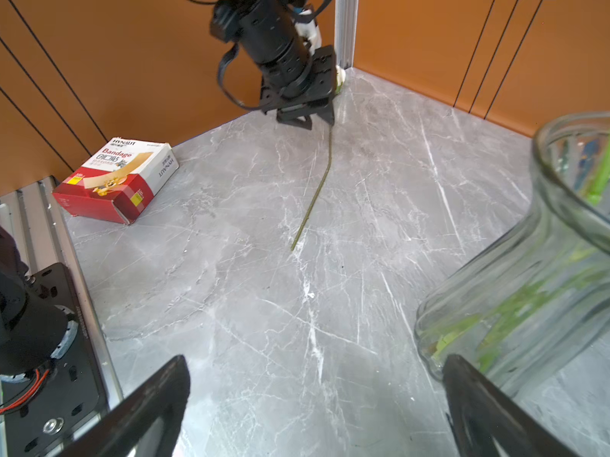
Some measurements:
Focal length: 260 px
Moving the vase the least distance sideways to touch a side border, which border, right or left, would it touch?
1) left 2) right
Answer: 2
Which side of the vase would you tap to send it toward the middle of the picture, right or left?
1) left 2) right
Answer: 2
